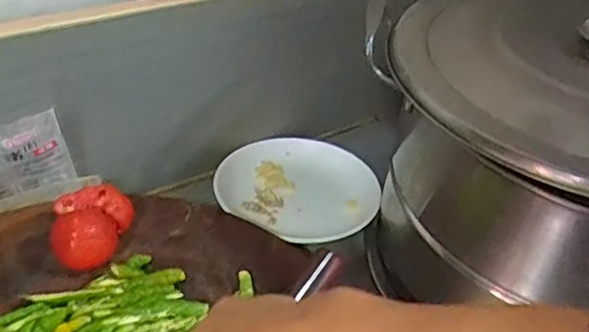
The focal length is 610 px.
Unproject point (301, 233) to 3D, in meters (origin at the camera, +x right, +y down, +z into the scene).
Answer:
(0.007, 0.066, 0.598)

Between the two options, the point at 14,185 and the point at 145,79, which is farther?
the point at 145,79

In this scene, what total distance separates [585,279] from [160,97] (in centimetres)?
41.4

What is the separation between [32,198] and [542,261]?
1.394 ft

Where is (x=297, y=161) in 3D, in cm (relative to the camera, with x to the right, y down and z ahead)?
(0.3, -0.5, 67.4)

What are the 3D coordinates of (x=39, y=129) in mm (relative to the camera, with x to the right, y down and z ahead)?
(-205, -29, 491)

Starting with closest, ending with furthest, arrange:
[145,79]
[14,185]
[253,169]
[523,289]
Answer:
[523,289], [14,185], [145,79], [253,169]

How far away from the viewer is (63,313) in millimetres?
453

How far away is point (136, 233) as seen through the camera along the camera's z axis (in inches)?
21.44

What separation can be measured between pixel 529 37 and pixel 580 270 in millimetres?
179

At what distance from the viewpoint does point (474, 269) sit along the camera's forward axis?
0.478 meters

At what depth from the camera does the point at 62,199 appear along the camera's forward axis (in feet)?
1.727

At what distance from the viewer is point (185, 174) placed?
65.6 cm

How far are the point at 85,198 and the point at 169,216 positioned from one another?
0.076 m

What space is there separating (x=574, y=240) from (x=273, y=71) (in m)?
0.348

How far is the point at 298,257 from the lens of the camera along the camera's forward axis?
0.537m

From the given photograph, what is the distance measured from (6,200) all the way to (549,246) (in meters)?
0.441

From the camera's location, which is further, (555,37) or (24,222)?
(24,222)

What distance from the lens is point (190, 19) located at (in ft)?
1.945

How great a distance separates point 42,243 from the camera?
0.517m

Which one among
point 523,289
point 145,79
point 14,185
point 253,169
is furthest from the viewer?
point 253,169

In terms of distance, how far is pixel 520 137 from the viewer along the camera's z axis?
0.418 m
